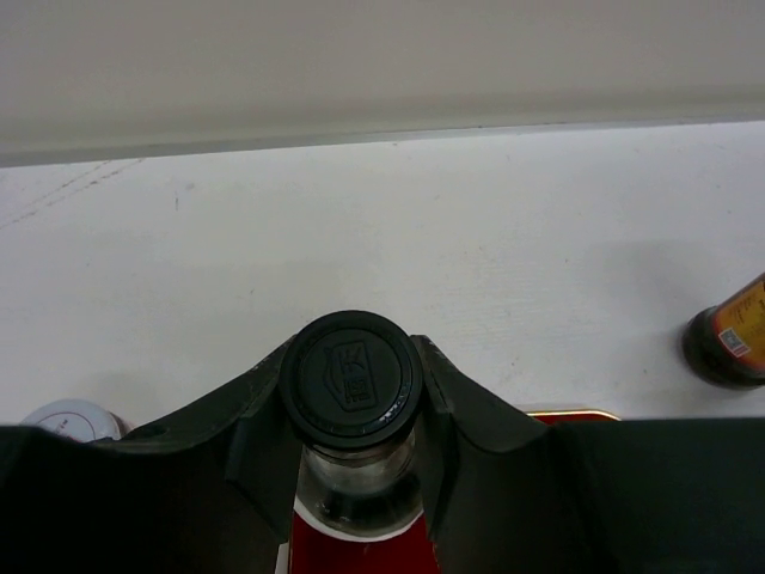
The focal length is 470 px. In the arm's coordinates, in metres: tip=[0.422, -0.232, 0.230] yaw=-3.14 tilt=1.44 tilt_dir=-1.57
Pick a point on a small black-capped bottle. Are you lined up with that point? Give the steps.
Small black-capped bottle: pixel (723, 340)
Spot straight below the gripper: (365, 475)
Offset right in the image ~ 0.253 m
Offset up in the image ~ 0.081 m
Image right, in the arm's axes = (cos(yaw), sin(yaw)) = (cos(-3.14), sin(-3.14)) = (-1.000, -0.002)
Image up, in the arm's axes = (-sin(yaw), cos(yaw)) = (0.002, -1.000)
Move = offset right * image right + offset up * image up = 0.253 * (-1.000, -0.002) + 0.081 * (0.002, -1.000) = (-0.253, -0.082) m
New position = tip + move = (0.422, -0.232) + (-0.253, -0.082) = (0.169, -0.314) m
Length of the move = sqrt((-0.253)**2 + (-0.082)**2) = 0.266 m
Lined up (within 0.02 m)? 0.266 >= 0.02, so no
